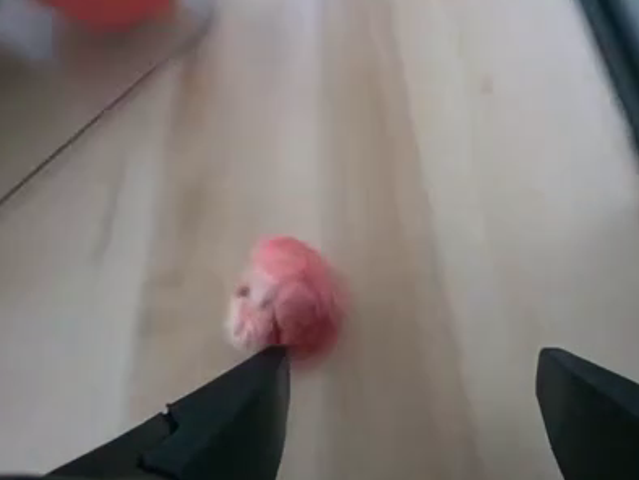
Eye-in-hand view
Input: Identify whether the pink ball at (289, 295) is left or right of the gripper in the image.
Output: Left.
